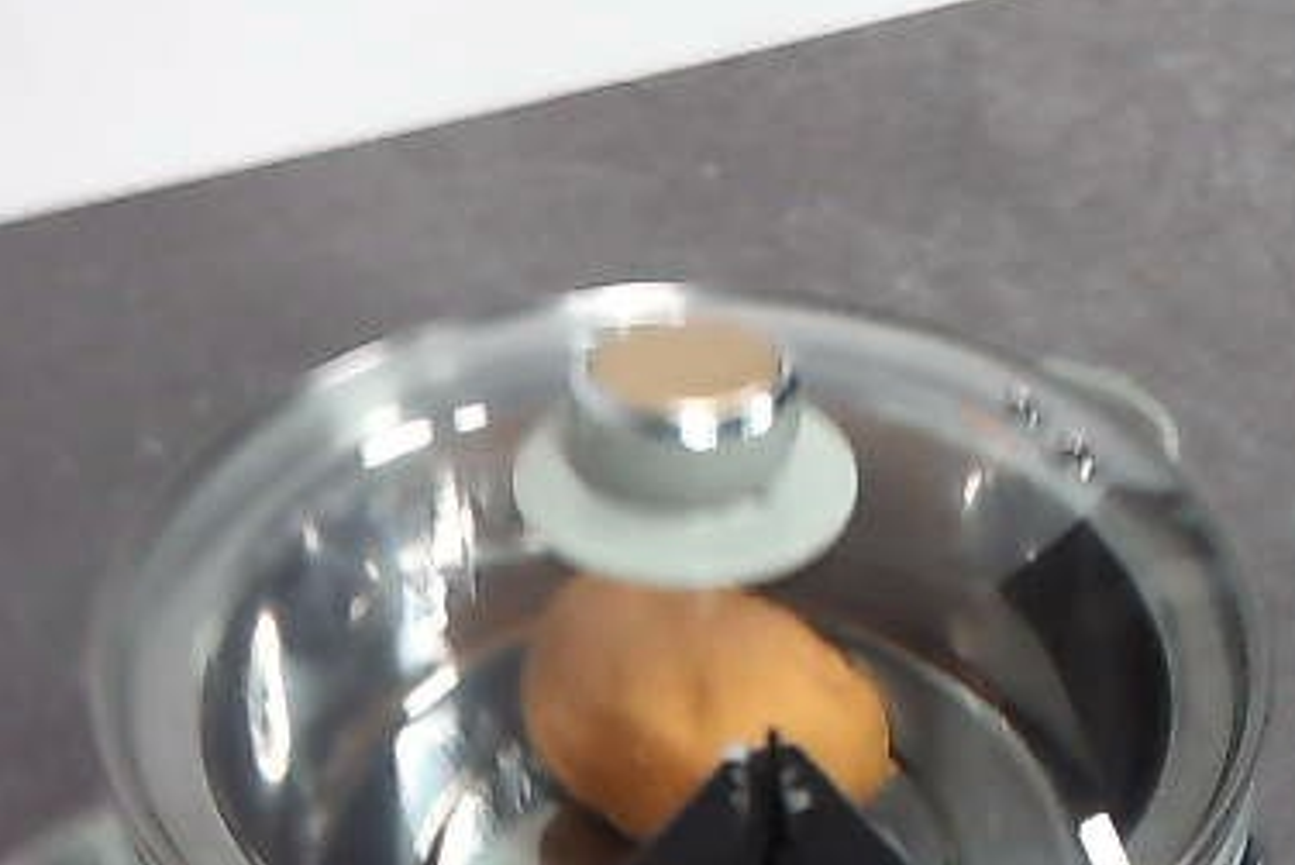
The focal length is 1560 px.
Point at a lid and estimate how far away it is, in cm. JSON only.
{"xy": [332, 673], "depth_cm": 37.8}
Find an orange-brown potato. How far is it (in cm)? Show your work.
Location: (652, 680)
Edge pixels: (529, 720), (856, 668)
Apparent size = sqrt((856 - 529)**2 + (720 - 668)**2) = 331 px
Actual size ~ 8.1 cm
Depth = focal length * actual size / apparent size = 1560 * 8.1 / 331 = 38.2 cm
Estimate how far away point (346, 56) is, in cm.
78.9
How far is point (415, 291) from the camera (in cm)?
69.4
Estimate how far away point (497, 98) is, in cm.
85.1
